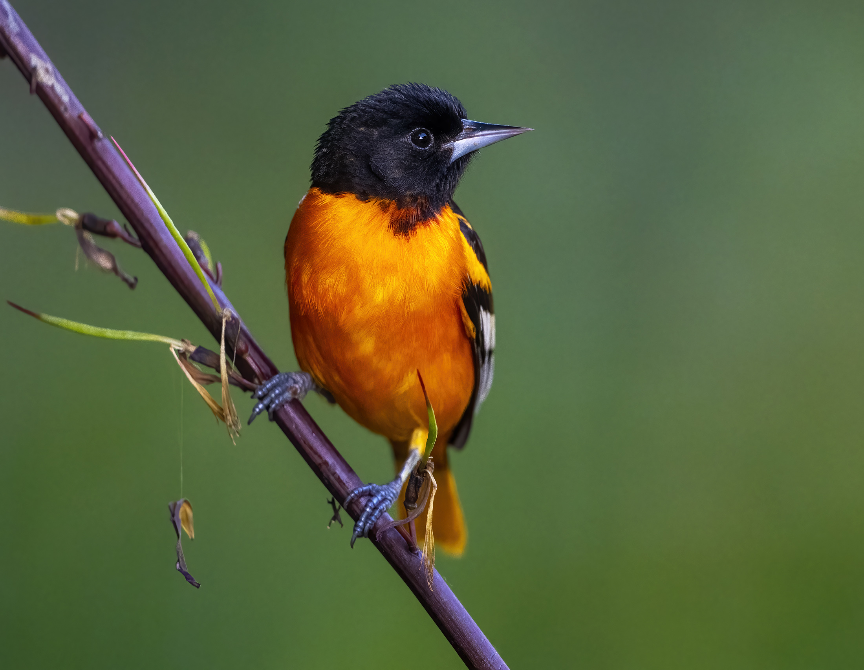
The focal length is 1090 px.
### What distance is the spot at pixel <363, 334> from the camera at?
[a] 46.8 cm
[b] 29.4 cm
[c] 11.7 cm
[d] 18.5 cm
b

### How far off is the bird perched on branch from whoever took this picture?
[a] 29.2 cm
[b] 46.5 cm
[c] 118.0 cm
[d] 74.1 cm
a

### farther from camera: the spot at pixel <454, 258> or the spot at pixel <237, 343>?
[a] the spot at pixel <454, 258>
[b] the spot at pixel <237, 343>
a

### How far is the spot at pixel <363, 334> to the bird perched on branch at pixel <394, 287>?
1.5 cm.

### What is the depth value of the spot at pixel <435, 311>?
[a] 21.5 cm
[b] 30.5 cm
b

